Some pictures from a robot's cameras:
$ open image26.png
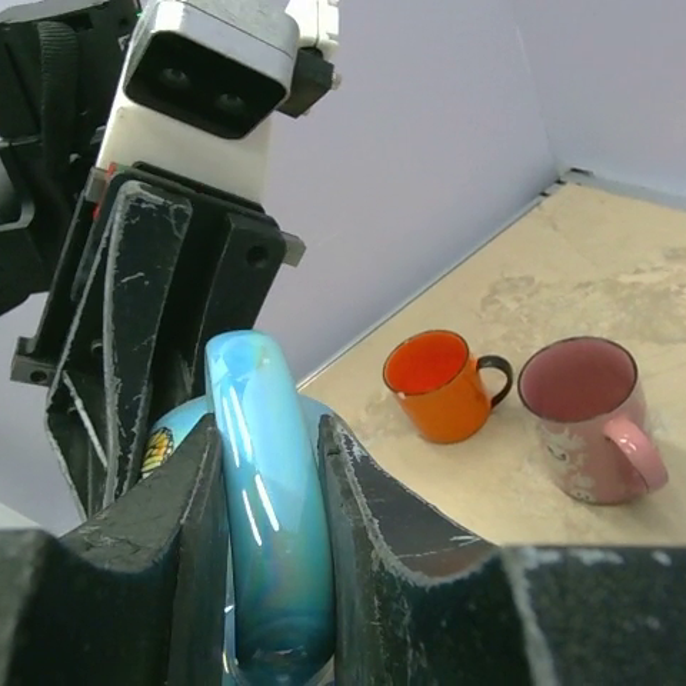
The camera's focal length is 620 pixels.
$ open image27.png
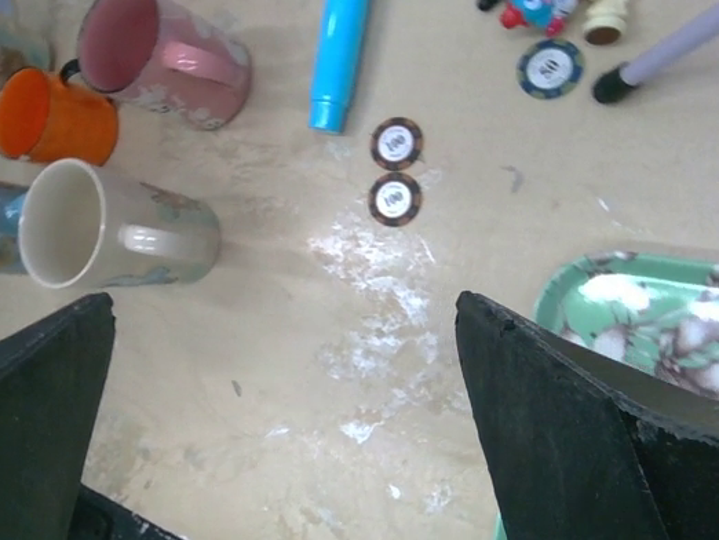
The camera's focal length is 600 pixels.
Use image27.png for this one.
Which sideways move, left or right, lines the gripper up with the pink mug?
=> Left.
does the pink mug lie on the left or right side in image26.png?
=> Right.
